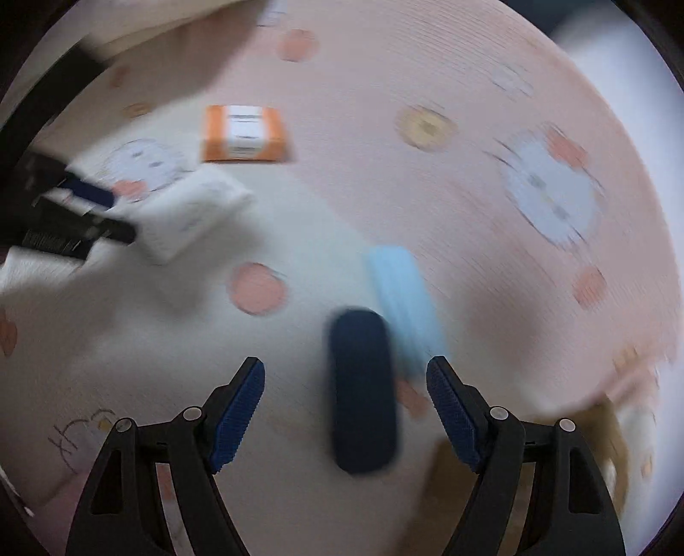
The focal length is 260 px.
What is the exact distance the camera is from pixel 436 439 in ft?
0.824

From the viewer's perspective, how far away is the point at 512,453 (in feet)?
0.157

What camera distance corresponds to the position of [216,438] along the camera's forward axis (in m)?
0.059

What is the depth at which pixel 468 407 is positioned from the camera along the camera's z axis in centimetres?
7.0

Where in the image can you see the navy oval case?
(364, 389)

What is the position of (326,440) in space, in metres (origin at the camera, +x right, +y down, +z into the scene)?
(-0.013, 0.122, 0.182)

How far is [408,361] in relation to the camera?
10.34 inches

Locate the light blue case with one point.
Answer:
(404, 300)

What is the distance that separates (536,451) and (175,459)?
10.3 cm

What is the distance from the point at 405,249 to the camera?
12.30 inches

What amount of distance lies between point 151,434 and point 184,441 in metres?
0.015

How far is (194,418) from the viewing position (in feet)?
0.207

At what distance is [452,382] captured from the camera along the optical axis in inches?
3.27

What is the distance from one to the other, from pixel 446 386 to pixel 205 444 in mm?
81

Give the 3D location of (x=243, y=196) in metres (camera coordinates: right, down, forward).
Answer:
(-0.088, -0.080, 0.210)
